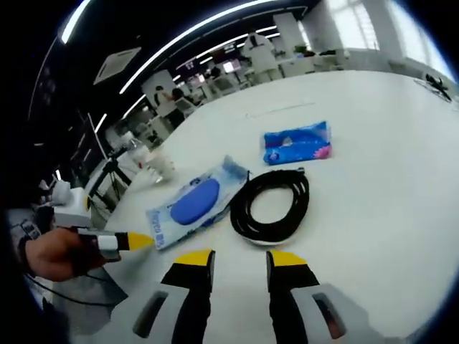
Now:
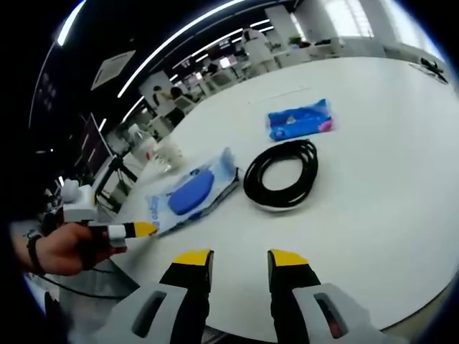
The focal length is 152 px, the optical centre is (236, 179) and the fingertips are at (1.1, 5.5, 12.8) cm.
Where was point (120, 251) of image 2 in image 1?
[113, 261]
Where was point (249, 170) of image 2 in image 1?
[236, 199]
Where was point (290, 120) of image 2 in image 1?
[287, 141]
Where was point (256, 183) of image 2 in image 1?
[244, 214]
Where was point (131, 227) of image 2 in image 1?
[124, 238]
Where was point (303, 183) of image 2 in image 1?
[292, 217]
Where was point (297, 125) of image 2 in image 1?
[293, 149]
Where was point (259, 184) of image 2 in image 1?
[247, 215]
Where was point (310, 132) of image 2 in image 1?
[306, 158]
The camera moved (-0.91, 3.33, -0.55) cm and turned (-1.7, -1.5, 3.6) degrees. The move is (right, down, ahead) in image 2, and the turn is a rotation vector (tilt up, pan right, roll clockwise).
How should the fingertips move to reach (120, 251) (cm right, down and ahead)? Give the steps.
Match in image 1: (113, 261)
Lens distortion: too large to triangulate
Depth by eye ≈ 19.0 cm
Right of the camera ≈ -20.9 cm
Down from the camera ≈ 13.1 cm
From the fingertips = (right, down, depth) - fingertips = (-20.9, 13.1, 19.0) - (1.1, 5.5, 12.8) = (-22.0, 7.6, 6.2) cm
Is that point where the fingertips would close? no
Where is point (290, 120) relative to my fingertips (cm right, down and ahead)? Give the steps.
Match in image 1: (287, 141)
Lens distortion: too large to triangulate
Depth by eye ≈ 27.7 cm
Right of the camera ≈ 11.1 cm
Down from the camera ≈ -12.0 cm
From the fingertips = (right, down, depth) - fingertips = (11.1, -12.0, 27.7) - (1.1, 5.5, 12.8) = (10.0, -17.5, 14.9) cm
Is that point where the fingertips would close? no
